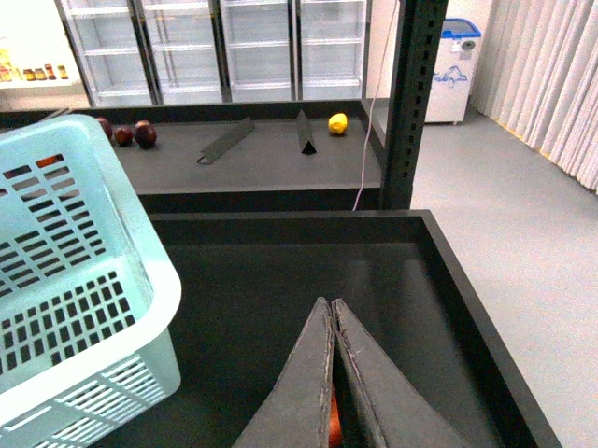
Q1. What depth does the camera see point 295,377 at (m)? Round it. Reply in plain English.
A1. In camera coordinates, point 295,377 has a depth of 0.07 metres.

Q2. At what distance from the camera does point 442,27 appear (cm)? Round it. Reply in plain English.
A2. Point 442,27 lies at roughly 60 centimetres from the camera.

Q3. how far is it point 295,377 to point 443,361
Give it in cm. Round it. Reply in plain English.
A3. The estimated distance from point 443,361 to point 295,377 is 56 centimetres.

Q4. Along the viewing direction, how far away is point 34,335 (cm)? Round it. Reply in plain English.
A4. The distance between the lens and point 34,335 is 42 centimetres.

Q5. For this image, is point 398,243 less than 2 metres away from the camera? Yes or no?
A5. Yes.

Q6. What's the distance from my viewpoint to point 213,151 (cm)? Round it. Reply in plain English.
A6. The distance from the camera to point 213,151 is 115 centimetres.

